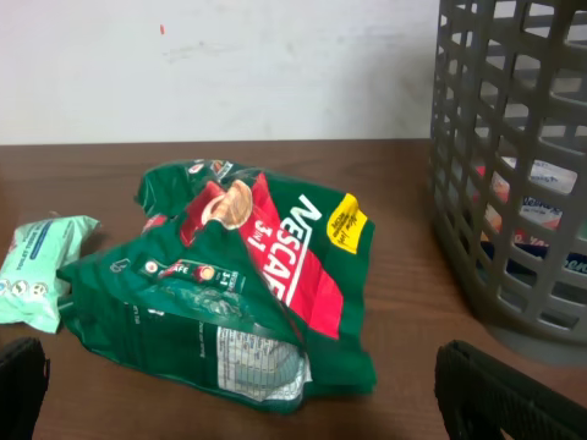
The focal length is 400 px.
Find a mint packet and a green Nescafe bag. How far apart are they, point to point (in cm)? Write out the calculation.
Mint packet: pixel (25, 292), depth ≈ 32.6 cm
Green Nescafe bag: pixel (218, 304), depth ≈ 23.3 cm
Difference in the image plane ≈ 16.6 cm
Depth difference = 32.6 - 23.3 = 9.3 cm
Straight-line distance = √(difference in the image plane² + depth difference²) = √(16.6² + 9.3²) = 19.0 cm
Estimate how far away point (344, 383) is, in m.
0.23
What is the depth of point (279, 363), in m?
0.23
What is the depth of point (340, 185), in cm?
49.2
